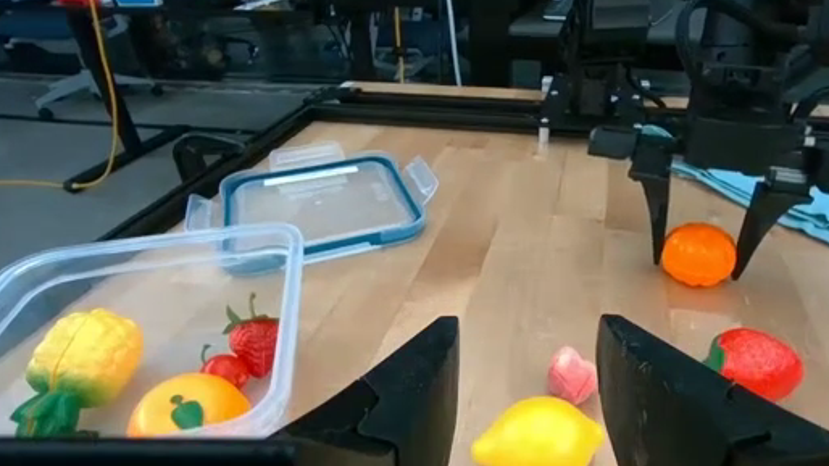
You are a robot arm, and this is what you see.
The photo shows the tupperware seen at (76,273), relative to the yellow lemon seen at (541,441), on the left.
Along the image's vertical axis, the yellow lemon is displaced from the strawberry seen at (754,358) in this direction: down.
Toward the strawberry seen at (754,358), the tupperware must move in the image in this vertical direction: down.
